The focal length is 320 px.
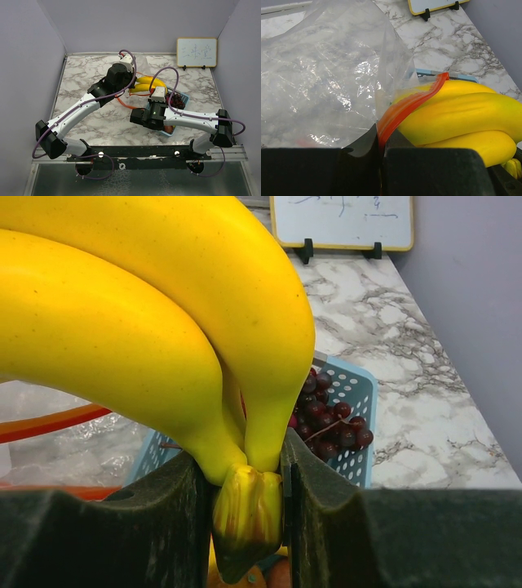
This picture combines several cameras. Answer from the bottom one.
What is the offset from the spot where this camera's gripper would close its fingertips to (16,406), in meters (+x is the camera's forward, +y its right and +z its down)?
(0.193, -0.259, -0.005)

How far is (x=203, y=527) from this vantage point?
11.0cm

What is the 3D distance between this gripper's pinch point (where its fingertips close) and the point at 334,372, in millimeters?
247

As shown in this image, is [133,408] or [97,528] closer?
[97,528]

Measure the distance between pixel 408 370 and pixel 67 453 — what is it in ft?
1.573

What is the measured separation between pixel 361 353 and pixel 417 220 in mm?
340

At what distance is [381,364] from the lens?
1.635 feet

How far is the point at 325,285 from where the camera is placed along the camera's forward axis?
0.554 m

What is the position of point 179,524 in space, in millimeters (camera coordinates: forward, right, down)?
(78, -20, 32)

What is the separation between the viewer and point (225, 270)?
0.269 ft

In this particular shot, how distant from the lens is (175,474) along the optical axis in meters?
0.089

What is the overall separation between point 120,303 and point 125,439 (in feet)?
1.019

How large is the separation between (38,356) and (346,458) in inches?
13.17

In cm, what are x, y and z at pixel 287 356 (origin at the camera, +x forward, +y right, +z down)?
(9.3, 0.7, -1.1)

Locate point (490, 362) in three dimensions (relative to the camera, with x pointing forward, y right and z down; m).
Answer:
(0.518, 0.372, -0.051)

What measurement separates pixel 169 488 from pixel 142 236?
62 millimetres

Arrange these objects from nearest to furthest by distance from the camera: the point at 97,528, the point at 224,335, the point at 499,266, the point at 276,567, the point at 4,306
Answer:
1. the point at 97,528
2. the point at 4,306
3. the point at 224,335
4. the point at 276,567
5. the point at 499,266

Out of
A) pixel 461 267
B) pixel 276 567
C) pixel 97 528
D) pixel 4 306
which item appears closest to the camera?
pixel 97 528

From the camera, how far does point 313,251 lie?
58.7 cm

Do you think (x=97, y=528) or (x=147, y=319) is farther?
(x=147, y=319)

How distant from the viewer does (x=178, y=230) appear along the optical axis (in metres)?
0.078

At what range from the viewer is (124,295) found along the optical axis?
77 millimetres

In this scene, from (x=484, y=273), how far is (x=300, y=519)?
0.600 metres

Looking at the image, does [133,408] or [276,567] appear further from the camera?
[276,567]

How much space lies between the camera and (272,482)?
10.3cm

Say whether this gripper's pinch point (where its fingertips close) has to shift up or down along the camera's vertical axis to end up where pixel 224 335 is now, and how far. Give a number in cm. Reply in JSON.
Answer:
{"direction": "up", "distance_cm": 3.4}

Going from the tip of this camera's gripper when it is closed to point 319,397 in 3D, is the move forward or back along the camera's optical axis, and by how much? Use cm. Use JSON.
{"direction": "forward", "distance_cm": 22.4}
